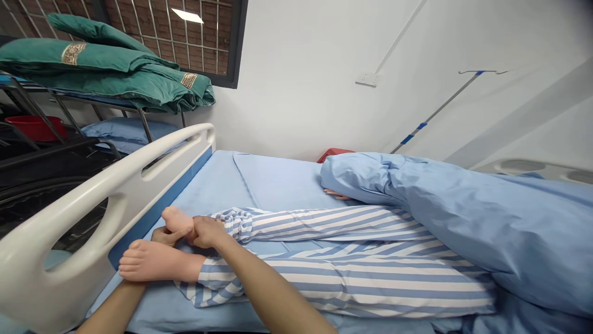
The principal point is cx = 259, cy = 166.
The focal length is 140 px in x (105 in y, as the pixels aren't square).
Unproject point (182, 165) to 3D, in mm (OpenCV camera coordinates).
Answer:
(-291, -6, 545)

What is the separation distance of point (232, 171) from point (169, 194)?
1.099ft

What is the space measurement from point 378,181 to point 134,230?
0.802 m

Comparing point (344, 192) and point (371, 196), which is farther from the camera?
point (344, 192)

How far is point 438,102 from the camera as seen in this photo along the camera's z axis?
1.115 metres

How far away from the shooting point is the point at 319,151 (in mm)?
1304

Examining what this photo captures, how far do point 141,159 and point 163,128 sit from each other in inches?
47.16

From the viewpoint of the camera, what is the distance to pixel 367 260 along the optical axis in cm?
38.0

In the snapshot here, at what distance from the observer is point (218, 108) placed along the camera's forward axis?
1.236 m

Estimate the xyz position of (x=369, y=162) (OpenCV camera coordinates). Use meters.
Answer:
(0.474, -0.023, 0.618)

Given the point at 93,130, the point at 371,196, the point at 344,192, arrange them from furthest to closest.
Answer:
the point at 93,130, the point at 344,192, the point at 371,196

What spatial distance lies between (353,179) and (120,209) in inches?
30.23

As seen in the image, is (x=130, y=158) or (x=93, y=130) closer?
(x=130, y=158)

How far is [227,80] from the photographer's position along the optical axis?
1.148m

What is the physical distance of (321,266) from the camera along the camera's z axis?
0.339 m

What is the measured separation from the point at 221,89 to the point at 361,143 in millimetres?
1406

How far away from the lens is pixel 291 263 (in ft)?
1.132

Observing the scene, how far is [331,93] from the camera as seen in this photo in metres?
1.105

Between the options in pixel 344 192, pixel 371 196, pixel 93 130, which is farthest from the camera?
pixel 93 130

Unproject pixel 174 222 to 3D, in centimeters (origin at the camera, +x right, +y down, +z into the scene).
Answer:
(-19.7, 17.2, 33.4)

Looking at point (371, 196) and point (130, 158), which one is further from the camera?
point (371, 196)

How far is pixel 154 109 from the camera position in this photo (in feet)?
2.819

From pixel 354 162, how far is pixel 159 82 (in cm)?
109.8
